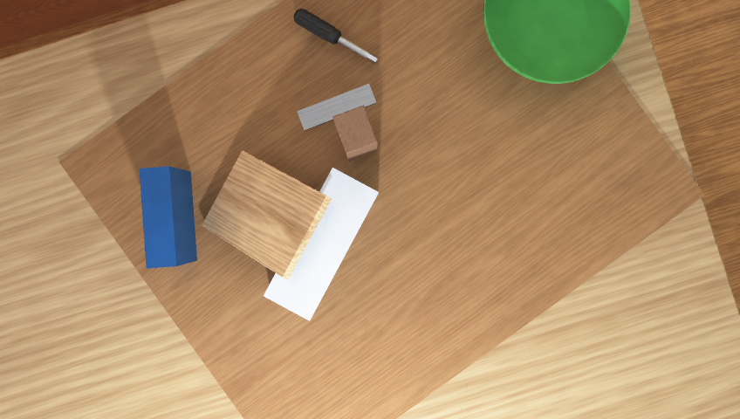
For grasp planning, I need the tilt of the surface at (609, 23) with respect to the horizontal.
46 degrees
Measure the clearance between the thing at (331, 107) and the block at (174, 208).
12.0 centimeters
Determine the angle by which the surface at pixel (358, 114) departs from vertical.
90 degrees
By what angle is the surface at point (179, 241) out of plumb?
0 degrees
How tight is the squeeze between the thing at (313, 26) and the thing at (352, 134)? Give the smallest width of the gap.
5.3 centimeters
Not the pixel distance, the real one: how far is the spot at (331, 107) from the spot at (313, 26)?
8.0 centimeters
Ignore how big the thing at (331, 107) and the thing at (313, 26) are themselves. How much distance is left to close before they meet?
1.9 centimeters
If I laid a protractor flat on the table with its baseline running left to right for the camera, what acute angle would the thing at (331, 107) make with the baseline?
21 degrees
